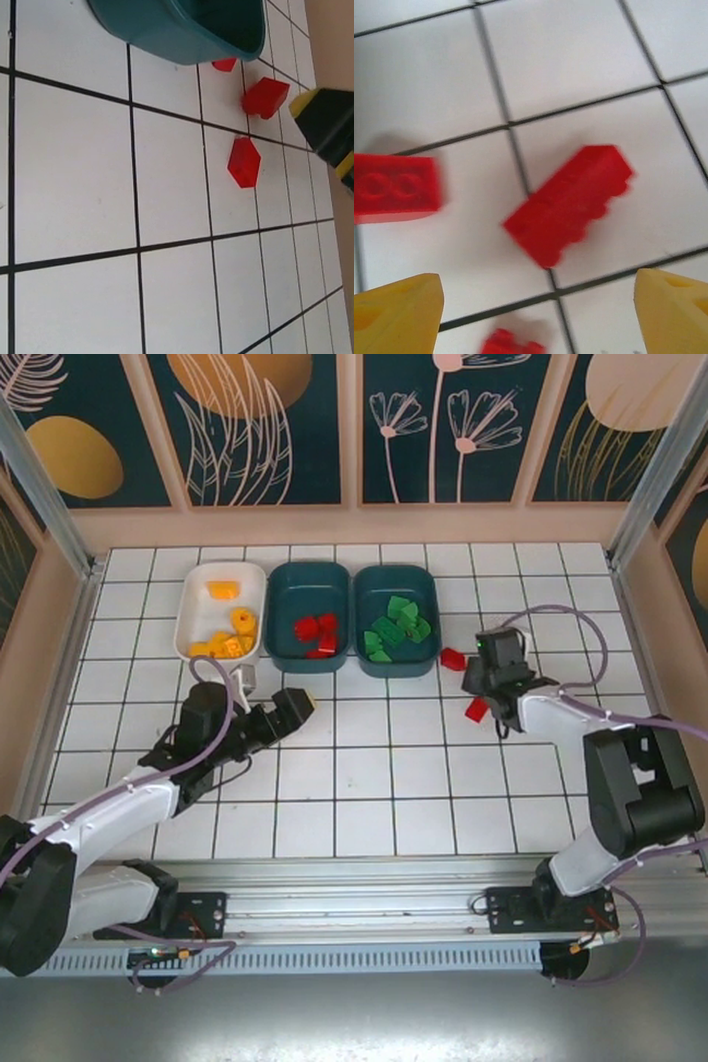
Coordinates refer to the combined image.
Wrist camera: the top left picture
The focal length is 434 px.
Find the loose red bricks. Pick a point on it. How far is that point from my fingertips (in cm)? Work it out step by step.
Where the fingertips would meet: pixel (147, 285), depth: about 9.4 cm
Loose red bricks: pixel (245, 161), depth: about 41.1 cm
Ahead = object depth - fingertip depth = 41.1 - 9.4 = 31.7 cm
Right of the fingertips: about 9.8 cm
Down from the fingertips: about -0.3 cm
Distance = sqrt(ahead^2 + right^2 + down^2) = sqrt(31.7^2 + 9.8^2 + (-0.3)^2) = 33.2 cm
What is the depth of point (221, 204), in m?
0.39
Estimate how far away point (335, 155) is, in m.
0.34
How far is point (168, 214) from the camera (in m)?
0.32
